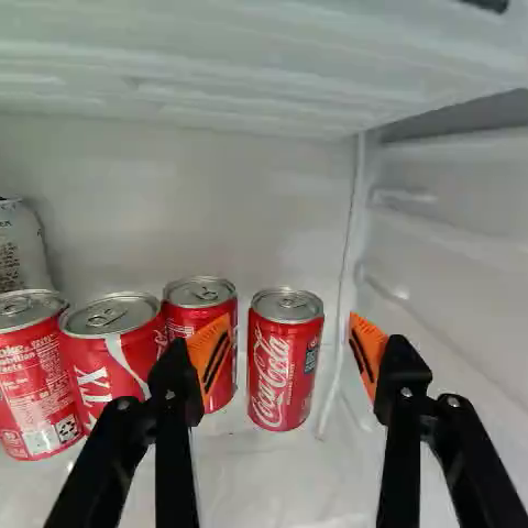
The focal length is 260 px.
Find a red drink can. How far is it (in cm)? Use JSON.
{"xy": [197, 301], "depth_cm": 19.0}
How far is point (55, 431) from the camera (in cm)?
16.7
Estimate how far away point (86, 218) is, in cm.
23.5
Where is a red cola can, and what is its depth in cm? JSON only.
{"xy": [285, 318], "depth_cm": 17.9}
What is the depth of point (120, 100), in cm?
14.9
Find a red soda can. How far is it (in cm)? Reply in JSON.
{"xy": [7, 332], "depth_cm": 13.9}
